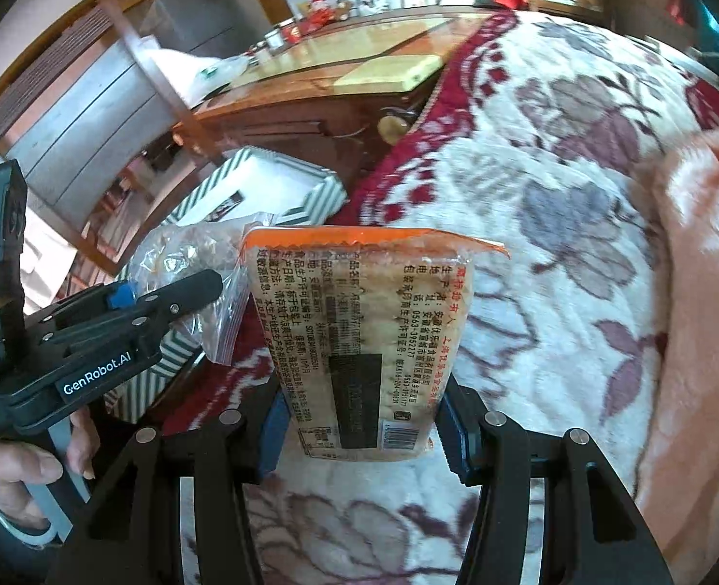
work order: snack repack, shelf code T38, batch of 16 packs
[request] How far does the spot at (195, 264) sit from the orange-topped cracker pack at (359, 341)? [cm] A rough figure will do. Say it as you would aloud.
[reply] Fourteen centimetres
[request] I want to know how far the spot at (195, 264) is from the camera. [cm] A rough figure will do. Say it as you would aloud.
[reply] Sixteen centimetres
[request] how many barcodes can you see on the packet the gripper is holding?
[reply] there's one barcode on it.
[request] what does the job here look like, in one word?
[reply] packing
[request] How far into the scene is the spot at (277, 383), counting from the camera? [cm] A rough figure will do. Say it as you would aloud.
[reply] Nine centimetres
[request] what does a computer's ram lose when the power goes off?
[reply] the data stored in it
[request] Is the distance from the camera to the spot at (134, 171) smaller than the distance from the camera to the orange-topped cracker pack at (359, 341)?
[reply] No
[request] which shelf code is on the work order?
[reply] the shelf code is T38.
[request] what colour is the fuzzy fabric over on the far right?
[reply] peachy pink
